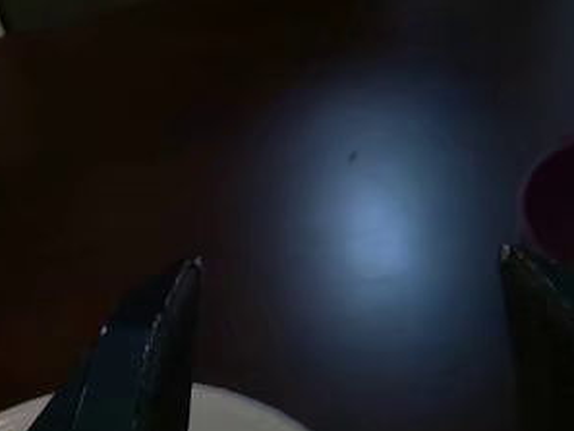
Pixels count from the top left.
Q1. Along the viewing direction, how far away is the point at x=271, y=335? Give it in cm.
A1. 29.7

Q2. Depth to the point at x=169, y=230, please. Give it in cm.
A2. 35.4

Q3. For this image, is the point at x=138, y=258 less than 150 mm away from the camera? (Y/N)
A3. N.

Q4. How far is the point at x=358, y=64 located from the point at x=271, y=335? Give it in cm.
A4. 20.8

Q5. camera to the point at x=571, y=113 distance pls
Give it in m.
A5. 0.388

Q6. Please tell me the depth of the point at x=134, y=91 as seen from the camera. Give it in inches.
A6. 18.0

